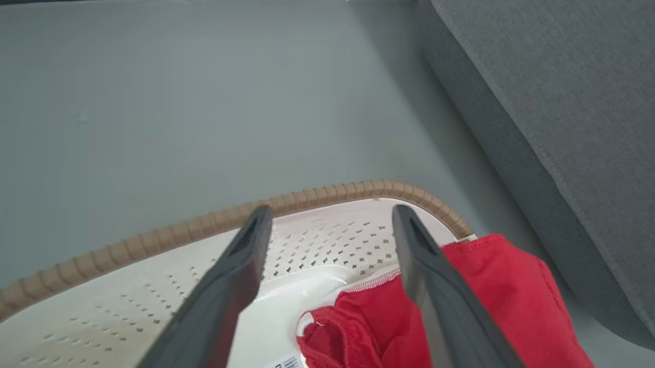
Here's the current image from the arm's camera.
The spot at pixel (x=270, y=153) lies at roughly 34.8 cm from the camera.
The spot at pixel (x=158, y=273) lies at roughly 15.5 cm from the camera.
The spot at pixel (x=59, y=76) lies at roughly 30.4 cm from the camera.
